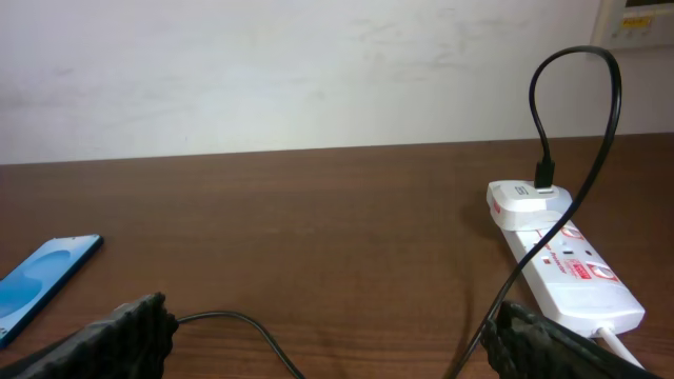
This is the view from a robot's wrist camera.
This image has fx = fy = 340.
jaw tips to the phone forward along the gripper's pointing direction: 8.3 inches
